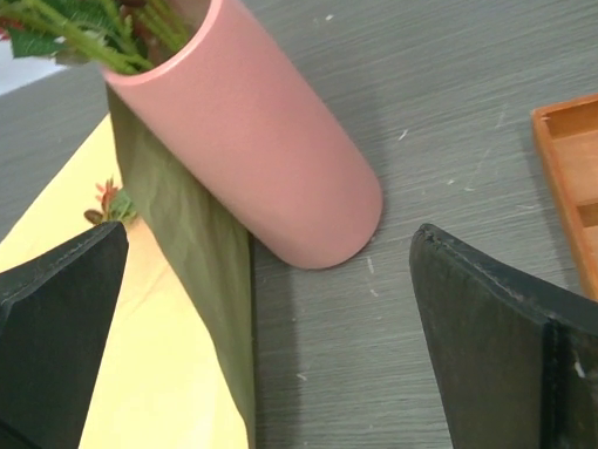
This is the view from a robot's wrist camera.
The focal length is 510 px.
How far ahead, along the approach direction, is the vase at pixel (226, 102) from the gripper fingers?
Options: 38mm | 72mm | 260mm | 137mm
137mm

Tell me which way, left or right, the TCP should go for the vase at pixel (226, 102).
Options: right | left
left

